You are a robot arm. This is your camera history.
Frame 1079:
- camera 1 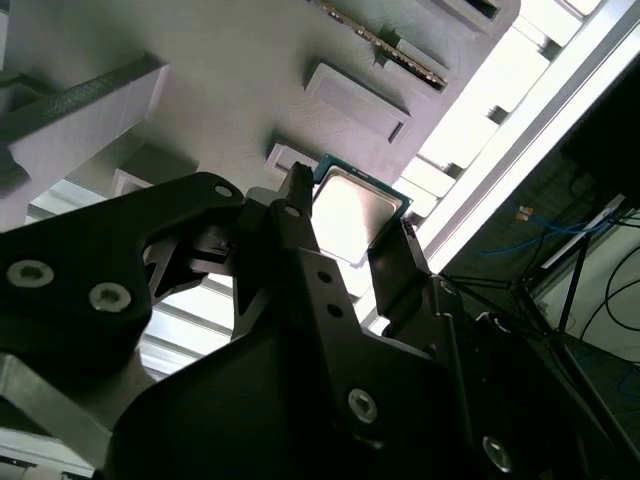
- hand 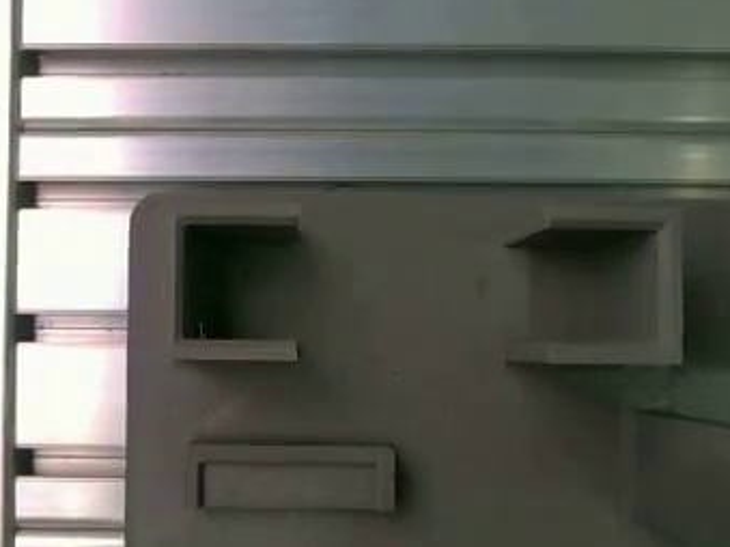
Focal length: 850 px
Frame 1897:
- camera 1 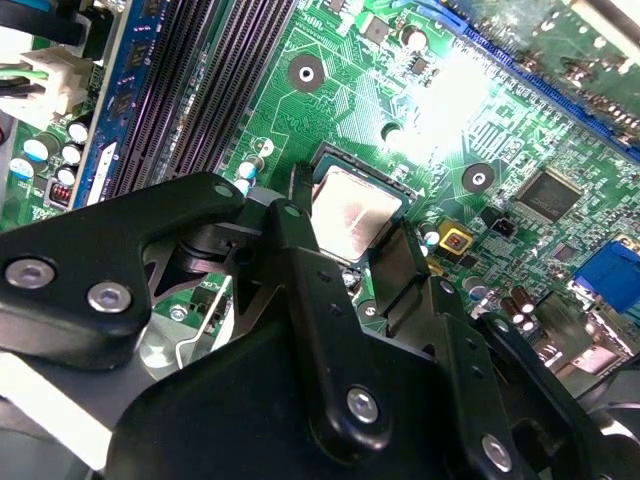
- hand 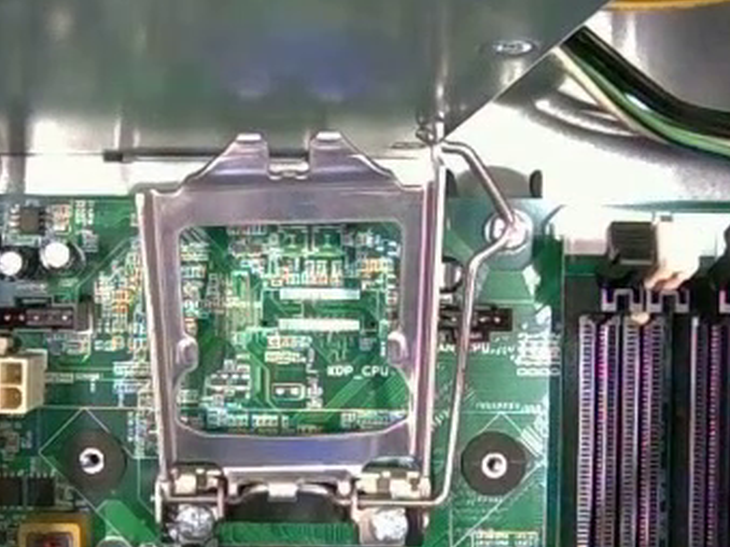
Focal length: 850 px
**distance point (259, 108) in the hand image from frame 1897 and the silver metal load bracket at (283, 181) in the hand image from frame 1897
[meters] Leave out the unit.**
0.014

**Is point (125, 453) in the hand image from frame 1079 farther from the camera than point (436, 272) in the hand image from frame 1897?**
Yes.

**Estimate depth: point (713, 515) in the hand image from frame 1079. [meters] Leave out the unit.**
0.209

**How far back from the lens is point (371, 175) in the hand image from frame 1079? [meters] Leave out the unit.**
0.258

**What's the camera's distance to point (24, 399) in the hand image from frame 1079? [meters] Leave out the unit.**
0.241

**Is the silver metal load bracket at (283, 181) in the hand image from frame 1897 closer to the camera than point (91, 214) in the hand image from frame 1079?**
Yes.

